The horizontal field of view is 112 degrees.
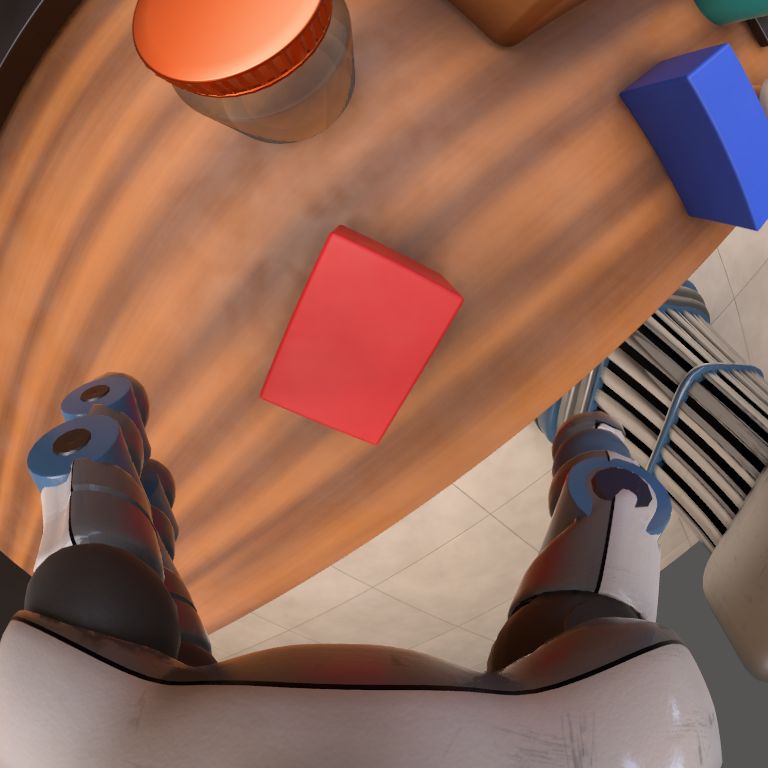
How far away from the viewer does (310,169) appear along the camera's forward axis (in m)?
0.17

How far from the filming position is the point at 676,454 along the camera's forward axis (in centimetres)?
58.9

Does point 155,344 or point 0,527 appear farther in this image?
point 0,527

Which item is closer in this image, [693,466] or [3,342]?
[3,342]

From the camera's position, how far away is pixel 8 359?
201 millimetres

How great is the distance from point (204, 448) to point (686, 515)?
783 millimetres

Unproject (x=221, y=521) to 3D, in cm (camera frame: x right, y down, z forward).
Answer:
(-12.5, 10.6, 27.2)

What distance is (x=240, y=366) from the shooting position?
0.707 feet

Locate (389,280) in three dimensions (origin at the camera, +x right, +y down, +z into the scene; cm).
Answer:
(0.2, -4.0, 14.9)

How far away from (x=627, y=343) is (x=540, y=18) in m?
0.79

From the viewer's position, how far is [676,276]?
0.20 meters

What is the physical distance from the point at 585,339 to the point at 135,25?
0.847 feet

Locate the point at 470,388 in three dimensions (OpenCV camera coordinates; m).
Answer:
(0.051, 0.003, 0.229)

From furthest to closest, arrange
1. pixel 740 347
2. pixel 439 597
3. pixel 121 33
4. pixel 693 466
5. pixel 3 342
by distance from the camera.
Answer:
pixel 439 597
pixel 740 347
pixel 693 466
pixel 3 342
pixel 121 33

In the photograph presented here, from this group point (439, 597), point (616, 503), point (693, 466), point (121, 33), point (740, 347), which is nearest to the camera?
point (616, 503)

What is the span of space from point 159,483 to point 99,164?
0.612 ft

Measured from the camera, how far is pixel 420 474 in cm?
25.6

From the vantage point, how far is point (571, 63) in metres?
0.14

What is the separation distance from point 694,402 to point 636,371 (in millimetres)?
155

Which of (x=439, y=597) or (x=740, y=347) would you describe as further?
(x=439, y=597)

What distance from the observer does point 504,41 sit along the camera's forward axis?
0.434 feet

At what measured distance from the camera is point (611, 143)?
0.16 metres

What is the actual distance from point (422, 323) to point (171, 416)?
17.5 cm
